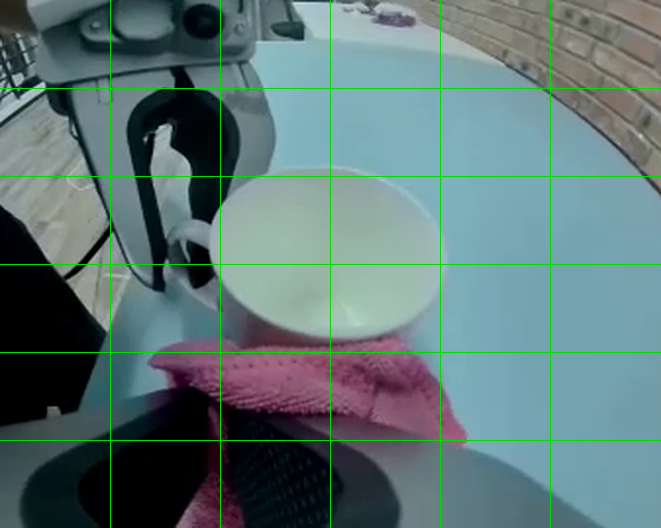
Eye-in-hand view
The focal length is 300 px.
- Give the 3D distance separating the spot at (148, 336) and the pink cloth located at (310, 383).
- Taking depth into account, the spot at (148, 336) and the pink cloth located at (310, 383) are 115 mm apart.
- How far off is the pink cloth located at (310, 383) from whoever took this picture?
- Relative to the camera, the pink cloth located at (310, 383) sits at a depth of 89 mm.
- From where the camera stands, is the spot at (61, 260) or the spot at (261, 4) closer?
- Between the spot at (61, 260) and the spot at (261, 4), the one closer to the camera is the spot at (61, 260).
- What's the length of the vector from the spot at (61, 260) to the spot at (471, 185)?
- From the spot at (61, 260) to the spot at (471, 185) it is 1419 mm.
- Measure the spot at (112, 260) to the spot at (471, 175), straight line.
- The vector from the spot at (112, 260) to the spot at (471, 175) has a length of 1203 mm.
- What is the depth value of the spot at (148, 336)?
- From the viewpoint of this photo, the spot at (148, 336) is 148 mm away.
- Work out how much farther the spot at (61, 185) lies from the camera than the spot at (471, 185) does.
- The depth offset of the spot at (61, 185) relative to the spot at (471, 185) is 883 mm.
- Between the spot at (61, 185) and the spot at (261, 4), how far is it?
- Going straight from the spot at (261, 4) to the spot at (61, 185) covers 3084 mm.
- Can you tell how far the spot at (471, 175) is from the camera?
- The image puts the spot at (471, 175) at a depth of 320 mm.
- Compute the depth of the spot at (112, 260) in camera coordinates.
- The image puts the spot at (112, 260) at a depth of 965 mm.
